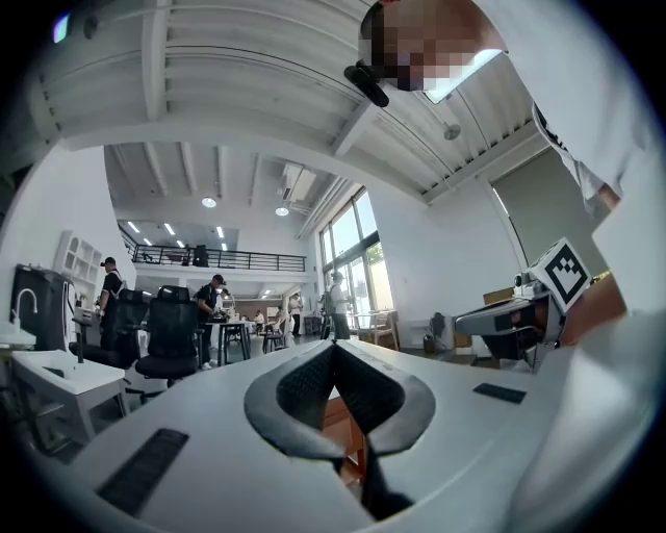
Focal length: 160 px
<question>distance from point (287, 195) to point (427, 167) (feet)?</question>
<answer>Around 15.7 ft</answer>
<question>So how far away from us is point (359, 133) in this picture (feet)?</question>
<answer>Around 4.5 ft</answer>
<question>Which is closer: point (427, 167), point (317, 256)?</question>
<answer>Point (427, 167)</answer>
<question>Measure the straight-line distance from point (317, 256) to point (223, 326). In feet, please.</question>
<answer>Around 18.3 ft</answer>
